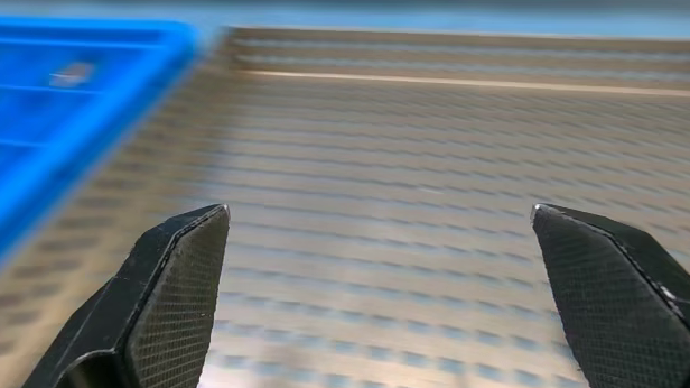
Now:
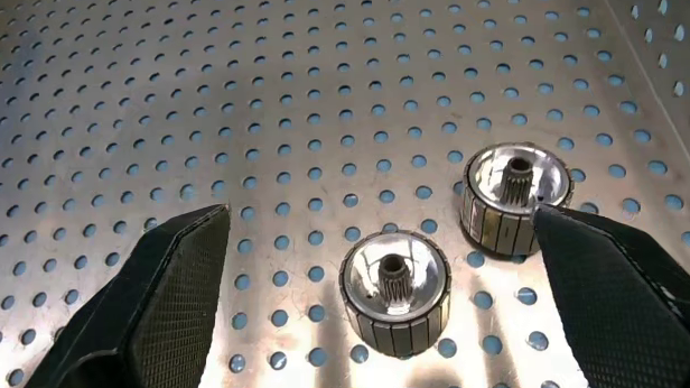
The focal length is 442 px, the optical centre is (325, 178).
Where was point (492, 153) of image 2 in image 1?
out of view
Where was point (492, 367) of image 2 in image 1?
out of view
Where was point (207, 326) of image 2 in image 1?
on the gripper
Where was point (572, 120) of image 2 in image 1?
out of view
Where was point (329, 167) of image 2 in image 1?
out of view
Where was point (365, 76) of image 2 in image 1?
hidden
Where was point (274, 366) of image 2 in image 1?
out of view
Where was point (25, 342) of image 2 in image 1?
out of view
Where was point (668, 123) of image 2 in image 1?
out of view
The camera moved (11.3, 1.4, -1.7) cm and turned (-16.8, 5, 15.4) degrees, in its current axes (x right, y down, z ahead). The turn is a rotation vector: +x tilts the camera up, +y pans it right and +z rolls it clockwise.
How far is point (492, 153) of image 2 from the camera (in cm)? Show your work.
Same point in image 1: out of view, so can't triangulate
Depth ~ 16.8 cm
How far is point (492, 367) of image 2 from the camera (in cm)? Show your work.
Same point in image 1: out of view, so can't triangulate
Depth ~ 15.2 cm
